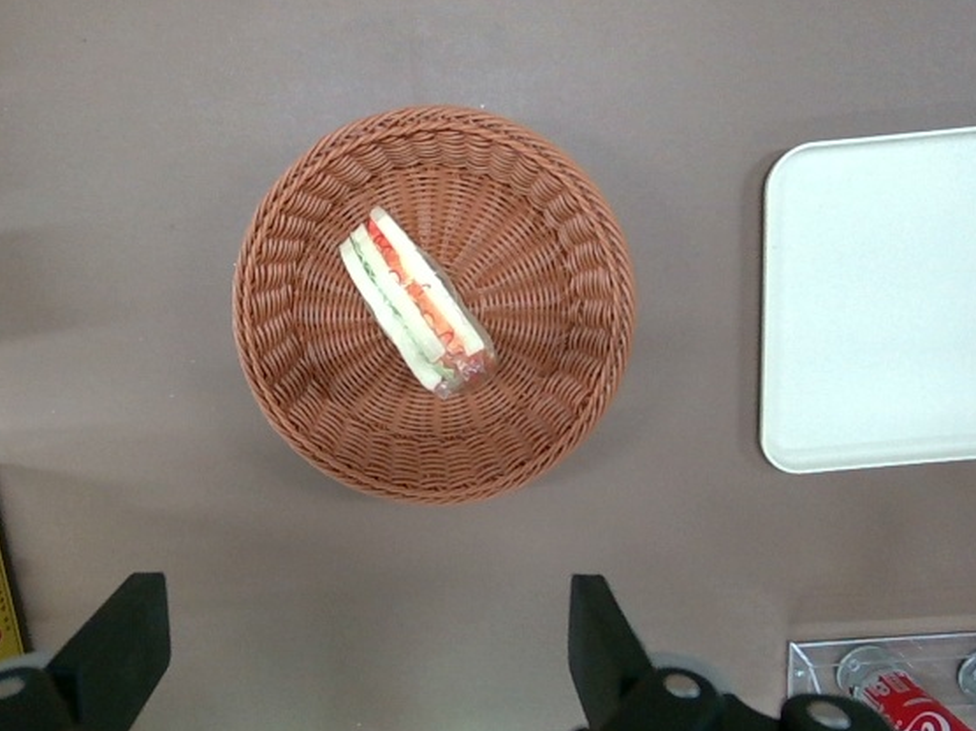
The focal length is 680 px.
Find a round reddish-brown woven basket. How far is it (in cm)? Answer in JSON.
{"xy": [561, 408], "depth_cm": 53.0}
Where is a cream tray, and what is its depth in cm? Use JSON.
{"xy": [876, 297], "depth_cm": 53.9}
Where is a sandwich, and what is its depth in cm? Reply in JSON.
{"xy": [415, 301], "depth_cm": 45.3}
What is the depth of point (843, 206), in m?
0.523
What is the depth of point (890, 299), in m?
0.539
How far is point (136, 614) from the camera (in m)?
0.132
